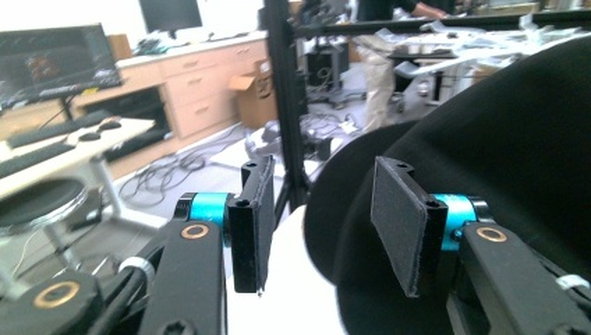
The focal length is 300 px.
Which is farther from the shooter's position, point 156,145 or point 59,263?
point 156,145

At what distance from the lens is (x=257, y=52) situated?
3318mm

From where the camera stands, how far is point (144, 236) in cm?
169.8

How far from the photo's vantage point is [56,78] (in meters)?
1.424

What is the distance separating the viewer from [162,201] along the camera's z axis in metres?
2.039

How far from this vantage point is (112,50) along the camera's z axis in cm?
158.5

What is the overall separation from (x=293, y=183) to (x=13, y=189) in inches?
41.05

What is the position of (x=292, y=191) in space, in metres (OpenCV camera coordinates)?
(-0.018, 0.117, 1.468)

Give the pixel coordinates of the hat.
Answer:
(515, 140)

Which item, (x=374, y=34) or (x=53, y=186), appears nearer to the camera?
(x=374, y=34)

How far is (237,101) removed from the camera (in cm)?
307.5

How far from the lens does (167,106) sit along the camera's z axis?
2.645 metres

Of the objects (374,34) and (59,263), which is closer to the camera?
(374,34)

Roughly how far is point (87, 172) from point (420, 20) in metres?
1.867

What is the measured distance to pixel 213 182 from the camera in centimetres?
221.2

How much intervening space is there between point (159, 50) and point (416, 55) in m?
2.082

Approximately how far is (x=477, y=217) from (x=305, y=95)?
357.7cm

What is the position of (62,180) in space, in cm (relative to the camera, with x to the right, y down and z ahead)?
(-91.3, 5.1, 117.2)
